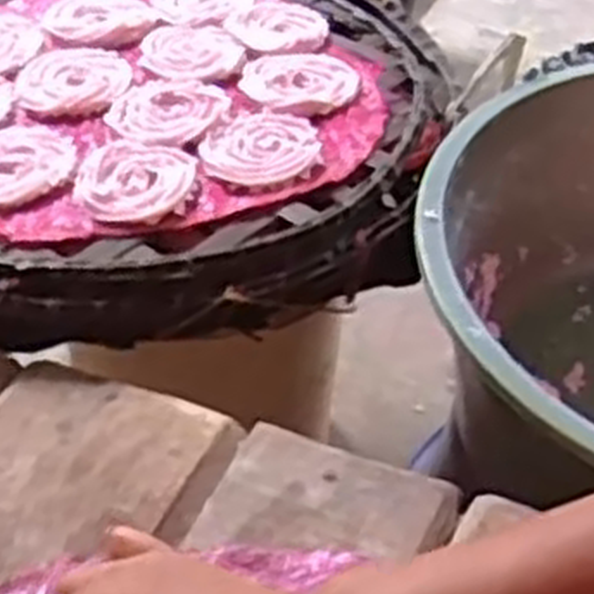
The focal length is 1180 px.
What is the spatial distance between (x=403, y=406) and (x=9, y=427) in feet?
1.65

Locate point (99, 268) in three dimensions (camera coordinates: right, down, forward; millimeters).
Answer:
(-111, -16, 673)

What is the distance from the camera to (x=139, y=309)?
67.6 cm

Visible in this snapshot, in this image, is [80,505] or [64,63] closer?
[80,505]

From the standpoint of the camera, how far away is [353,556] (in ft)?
1.90

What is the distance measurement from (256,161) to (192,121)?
0.06 meters

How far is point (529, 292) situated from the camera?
926mm

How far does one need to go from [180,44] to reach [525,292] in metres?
0.33

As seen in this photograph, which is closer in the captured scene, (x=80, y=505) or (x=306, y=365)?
(x=80, y=505)

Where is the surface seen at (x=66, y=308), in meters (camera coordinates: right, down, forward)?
(-0.129, 0.006, 0.671)

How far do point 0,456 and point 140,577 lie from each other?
0.20 metres

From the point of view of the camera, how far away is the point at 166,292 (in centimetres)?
67.0

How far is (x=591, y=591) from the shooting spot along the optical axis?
429 millimetres

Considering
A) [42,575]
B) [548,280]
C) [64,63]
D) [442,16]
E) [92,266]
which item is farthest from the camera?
[442,16]

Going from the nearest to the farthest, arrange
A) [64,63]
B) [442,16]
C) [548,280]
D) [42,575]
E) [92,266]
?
[42,575] < [92,266] < [64,63] < [548,280] < [442,16]

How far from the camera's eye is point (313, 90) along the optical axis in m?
0.81

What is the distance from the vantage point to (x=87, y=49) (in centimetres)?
84.4

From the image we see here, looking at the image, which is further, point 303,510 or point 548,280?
point 548,280

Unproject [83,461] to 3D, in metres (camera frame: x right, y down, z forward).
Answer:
(-0.109, 0.084, 0.620)

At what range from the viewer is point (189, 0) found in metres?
0.92

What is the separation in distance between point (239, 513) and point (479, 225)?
32.3 centimetres

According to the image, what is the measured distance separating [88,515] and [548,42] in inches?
44.56

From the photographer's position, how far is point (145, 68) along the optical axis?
83.6 cm
